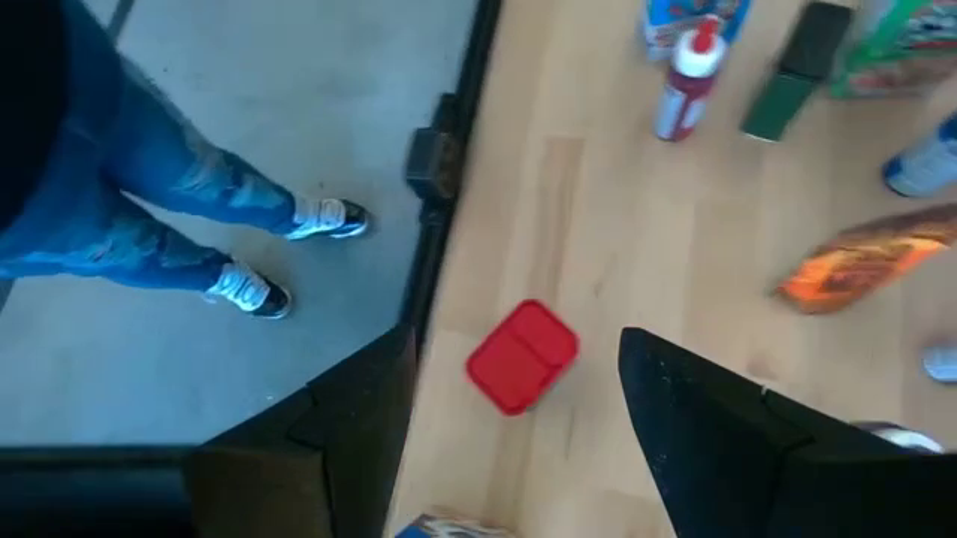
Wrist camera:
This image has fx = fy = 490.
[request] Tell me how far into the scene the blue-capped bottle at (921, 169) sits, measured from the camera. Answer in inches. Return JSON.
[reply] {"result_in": 12.8}
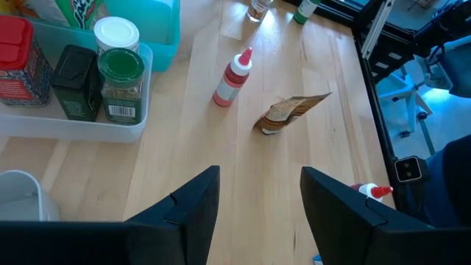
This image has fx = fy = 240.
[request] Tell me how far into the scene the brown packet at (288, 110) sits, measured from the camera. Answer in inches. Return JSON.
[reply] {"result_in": 13.8}
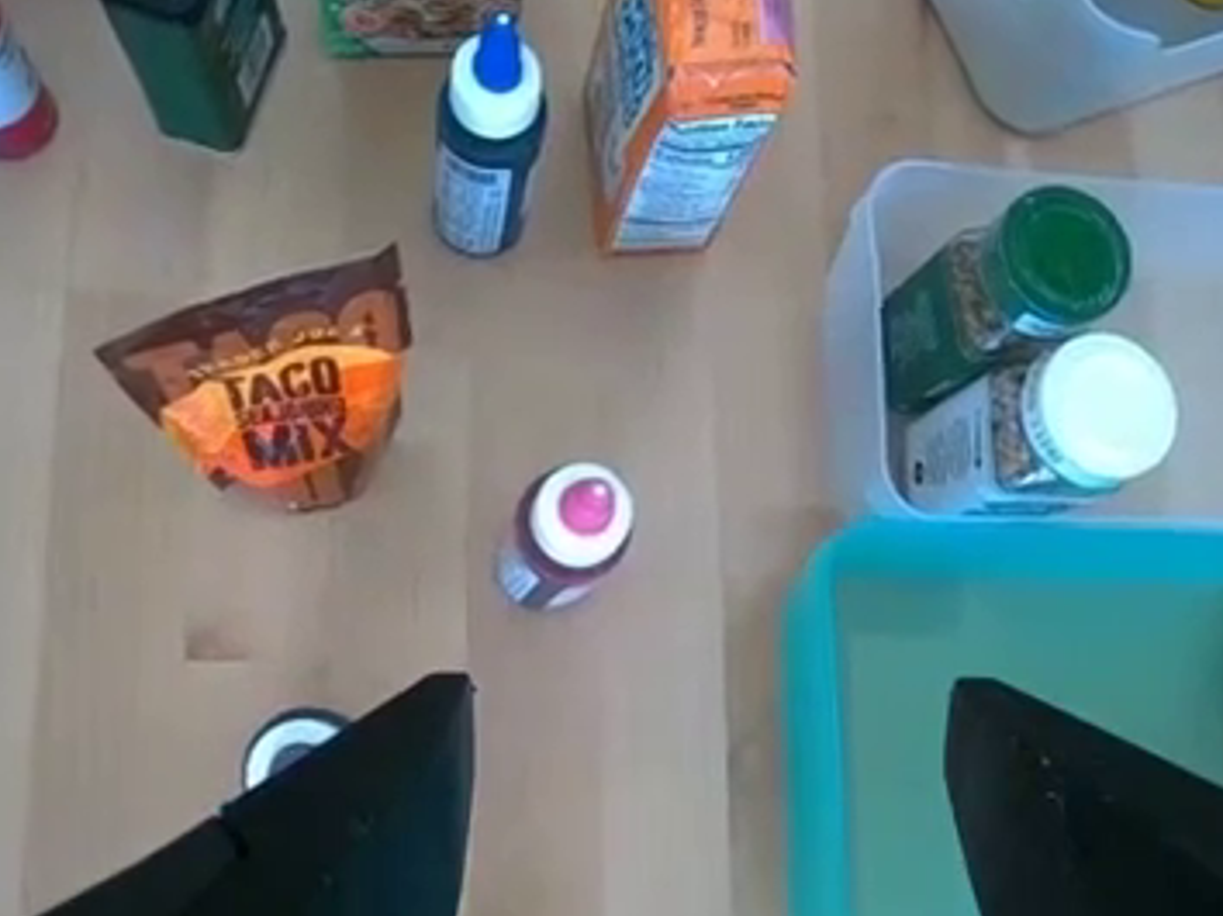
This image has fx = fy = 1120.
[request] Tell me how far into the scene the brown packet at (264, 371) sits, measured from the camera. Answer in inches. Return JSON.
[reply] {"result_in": 12.3}
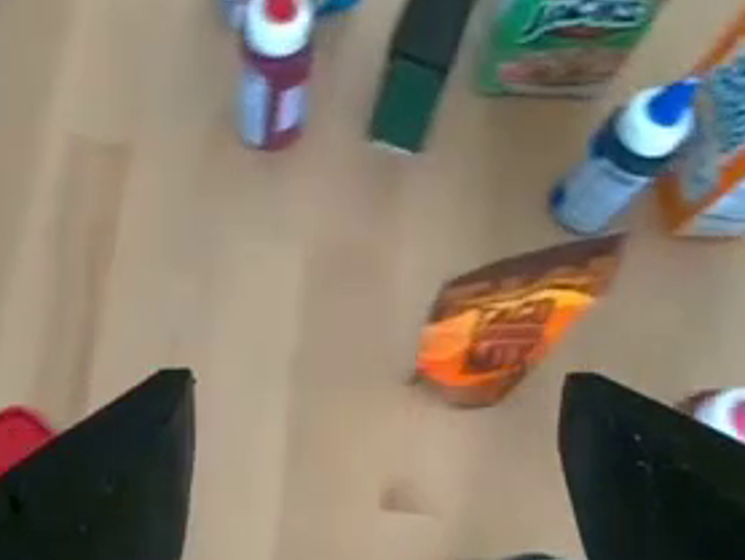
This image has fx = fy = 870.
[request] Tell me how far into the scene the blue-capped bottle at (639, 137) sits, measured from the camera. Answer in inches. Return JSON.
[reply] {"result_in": 14.8}
